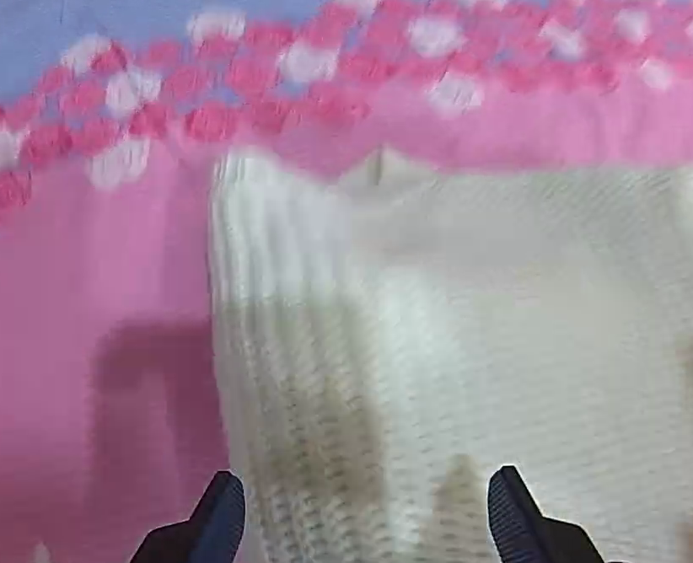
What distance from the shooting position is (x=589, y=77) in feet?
1.041

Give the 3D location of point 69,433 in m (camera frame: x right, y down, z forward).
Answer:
(-0.120, 0.062, 0.193)

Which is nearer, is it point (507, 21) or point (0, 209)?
point (0, 209)

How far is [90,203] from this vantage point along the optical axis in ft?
0.795

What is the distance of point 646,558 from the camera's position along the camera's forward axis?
0.411 feet

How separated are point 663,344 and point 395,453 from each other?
0.354 feet

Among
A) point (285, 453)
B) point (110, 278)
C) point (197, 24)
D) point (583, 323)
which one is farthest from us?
point (197, 24)

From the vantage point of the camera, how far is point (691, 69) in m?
0.348

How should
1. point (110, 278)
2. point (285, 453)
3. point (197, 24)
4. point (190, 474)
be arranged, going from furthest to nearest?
1. point (197, 24)
2. point (110, 278)
3. point (190, 474)
4. point (285, 453)

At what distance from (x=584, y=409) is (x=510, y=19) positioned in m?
0.304

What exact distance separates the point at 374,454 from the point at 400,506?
0.016m

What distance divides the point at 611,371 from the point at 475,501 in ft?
0.223

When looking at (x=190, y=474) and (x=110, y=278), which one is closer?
(x=190, y=474)

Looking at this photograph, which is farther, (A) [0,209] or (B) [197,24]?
(B) [197,24]

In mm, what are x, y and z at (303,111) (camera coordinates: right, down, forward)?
(-24, -95, 277)

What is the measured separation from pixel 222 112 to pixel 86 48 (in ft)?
0.420

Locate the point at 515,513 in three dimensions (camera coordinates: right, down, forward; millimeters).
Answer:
(34, 46, 92)

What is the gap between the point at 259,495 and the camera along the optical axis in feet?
0.446

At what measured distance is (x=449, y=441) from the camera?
0.457ft

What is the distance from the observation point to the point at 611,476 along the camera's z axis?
0.453 ft

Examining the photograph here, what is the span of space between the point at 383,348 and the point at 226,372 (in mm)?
49

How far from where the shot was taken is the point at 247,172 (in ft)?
0.644

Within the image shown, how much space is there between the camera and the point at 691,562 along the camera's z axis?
0.122m
